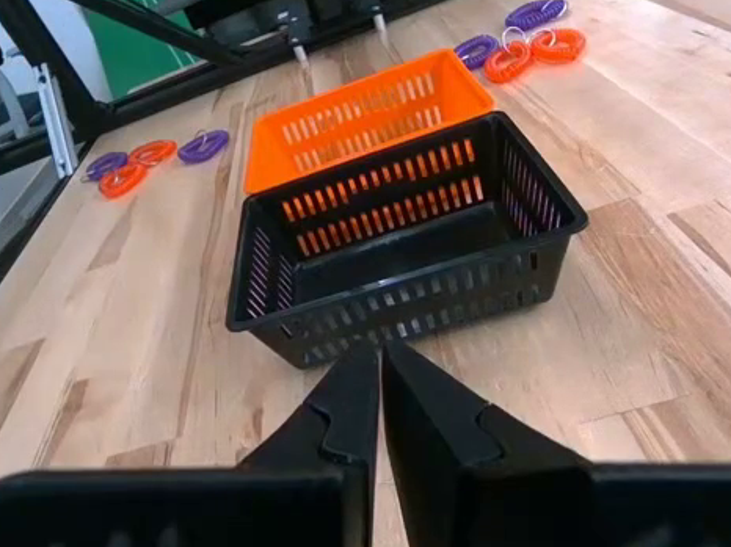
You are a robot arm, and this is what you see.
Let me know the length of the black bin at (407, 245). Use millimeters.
153 millimeters
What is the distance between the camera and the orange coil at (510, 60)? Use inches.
17.5 inches
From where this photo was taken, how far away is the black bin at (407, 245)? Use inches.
11.9 inches
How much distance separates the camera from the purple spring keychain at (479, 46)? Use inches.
19.2 inches
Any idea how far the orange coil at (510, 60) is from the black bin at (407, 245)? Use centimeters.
24.9 centimeters
